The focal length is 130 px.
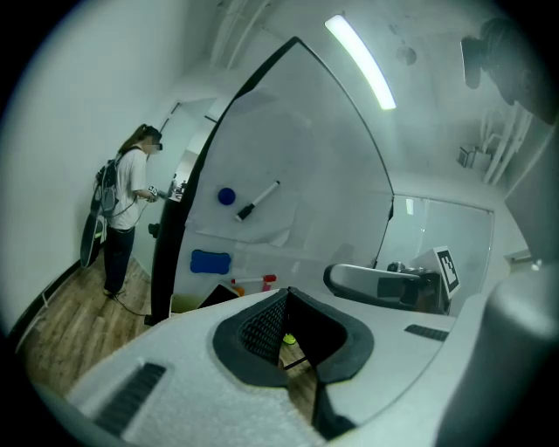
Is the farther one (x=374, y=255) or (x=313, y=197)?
(x=374, y=255)

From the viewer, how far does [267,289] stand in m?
0.31

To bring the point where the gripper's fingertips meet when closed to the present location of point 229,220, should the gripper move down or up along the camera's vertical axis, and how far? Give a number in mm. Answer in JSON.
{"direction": "up", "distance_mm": 59}

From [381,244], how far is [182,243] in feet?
4.00

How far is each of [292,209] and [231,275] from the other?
199 millimetres

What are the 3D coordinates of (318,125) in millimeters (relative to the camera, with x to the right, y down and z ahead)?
(96, -268, 306)

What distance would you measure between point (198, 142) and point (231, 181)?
86 mm

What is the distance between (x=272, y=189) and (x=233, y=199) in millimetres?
80

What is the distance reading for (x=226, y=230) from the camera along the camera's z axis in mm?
231

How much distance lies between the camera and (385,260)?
178.9 cm

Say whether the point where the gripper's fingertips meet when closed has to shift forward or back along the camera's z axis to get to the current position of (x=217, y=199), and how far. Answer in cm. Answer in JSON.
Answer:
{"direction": "forward", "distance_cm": 10.0}

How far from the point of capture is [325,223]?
400mm

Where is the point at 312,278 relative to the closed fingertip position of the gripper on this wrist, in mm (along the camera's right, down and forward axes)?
(91, 136, 314)

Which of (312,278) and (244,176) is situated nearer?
(244,176)

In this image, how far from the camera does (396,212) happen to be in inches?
72.84

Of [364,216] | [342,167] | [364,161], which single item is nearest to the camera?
[342,167]

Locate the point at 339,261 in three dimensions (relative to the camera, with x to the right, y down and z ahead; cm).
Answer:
(23.4, 15.9, 51.4)

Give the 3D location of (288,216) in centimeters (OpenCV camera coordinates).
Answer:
(1.3, -1.5, 30.2)

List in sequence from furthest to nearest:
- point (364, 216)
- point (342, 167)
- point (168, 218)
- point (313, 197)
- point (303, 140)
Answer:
point (364, 216), point (342, 167), point (313, 197), point (303, 140), point (168, 218)

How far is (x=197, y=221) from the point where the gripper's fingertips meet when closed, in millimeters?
181

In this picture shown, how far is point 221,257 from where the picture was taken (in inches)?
8.93

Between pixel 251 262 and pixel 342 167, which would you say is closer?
pixel 251 262

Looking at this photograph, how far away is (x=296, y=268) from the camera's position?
0.36m

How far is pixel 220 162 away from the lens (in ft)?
0.65

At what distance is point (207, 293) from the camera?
0.756 feet

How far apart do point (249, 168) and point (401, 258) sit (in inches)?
96.63

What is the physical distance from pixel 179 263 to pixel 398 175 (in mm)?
3006
